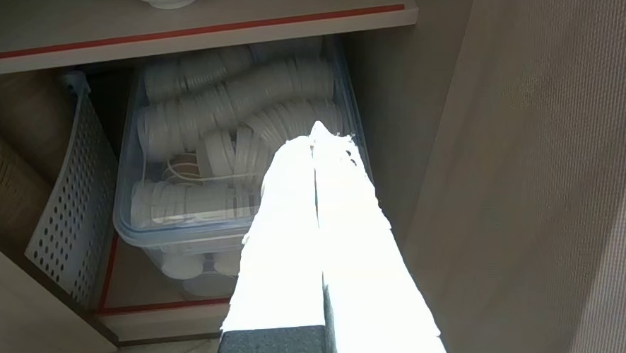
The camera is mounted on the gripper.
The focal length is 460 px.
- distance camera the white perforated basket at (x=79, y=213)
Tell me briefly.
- The white perforated basket at (x=79, y=213) sits about 632 millimeters away.
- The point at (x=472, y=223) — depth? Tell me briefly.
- 338 millimeters or so.
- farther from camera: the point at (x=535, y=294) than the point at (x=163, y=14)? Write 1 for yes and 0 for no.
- 0
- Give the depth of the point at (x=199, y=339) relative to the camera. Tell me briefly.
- Its depth is about 716 millimeters.
